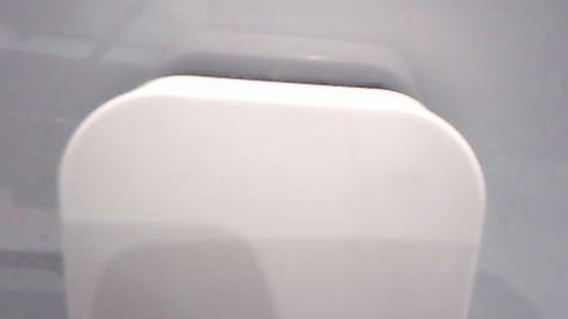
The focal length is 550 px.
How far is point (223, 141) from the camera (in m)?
0.073
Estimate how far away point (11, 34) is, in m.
0.096
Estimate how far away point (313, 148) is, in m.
0.074
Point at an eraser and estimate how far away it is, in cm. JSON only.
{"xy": [273, 269], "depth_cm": 7.9}
